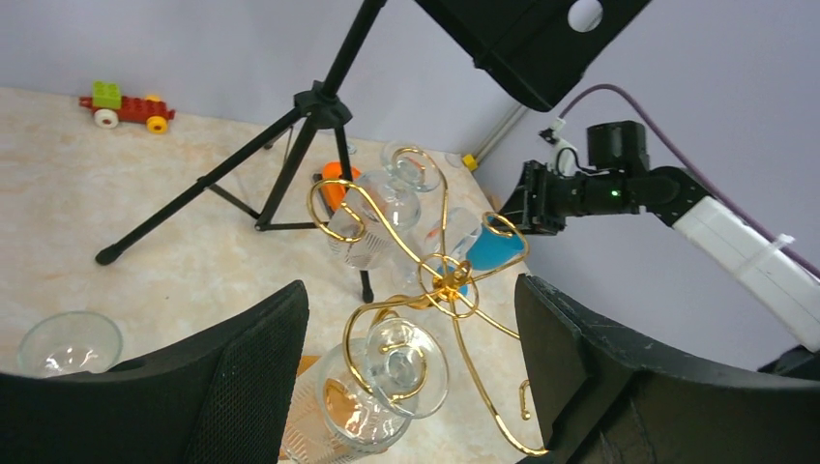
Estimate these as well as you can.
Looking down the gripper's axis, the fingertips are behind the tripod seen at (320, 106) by 32.1 cm.
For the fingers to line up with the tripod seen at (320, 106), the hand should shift 10.7 cm to the left.
